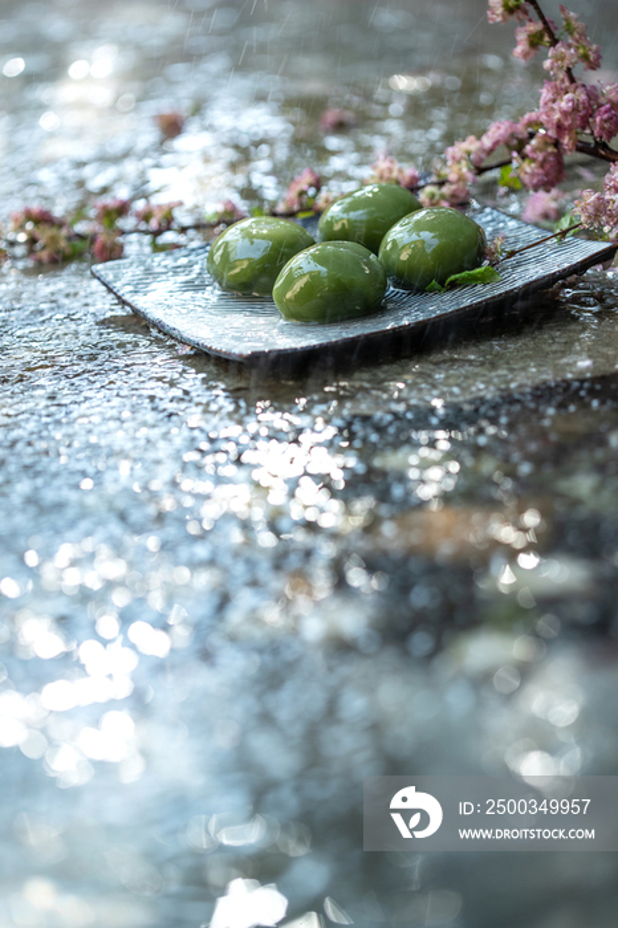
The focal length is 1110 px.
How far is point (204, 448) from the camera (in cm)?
47.1
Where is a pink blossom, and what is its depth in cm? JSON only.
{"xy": [565, 110], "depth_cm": 58.1}
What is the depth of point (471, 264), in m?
0.542
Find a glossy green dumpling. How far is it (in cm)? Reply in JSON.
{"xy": [330, 284], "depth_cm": 51.2}
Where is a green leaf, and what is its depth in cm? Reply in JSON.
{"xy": [474, 277], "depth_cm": 53.0}
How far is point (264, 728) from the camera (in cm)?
37.2
